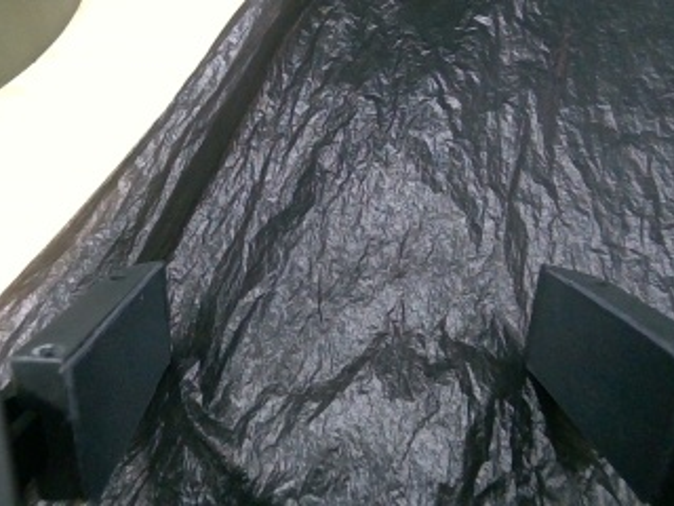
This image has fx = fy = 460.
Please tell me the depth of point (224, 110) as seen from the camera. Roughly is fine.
Approximately 0.13 m.

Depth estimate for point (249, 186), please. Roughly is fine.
Roughly 0.11 m.

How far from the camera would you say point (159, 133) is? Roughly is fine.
It's about 0.13 m away.

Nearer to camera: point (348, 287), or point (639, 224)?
Point (348, 287), I think.

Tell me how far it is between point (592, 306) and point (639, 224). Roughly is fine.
Estimated: 0.06 m.

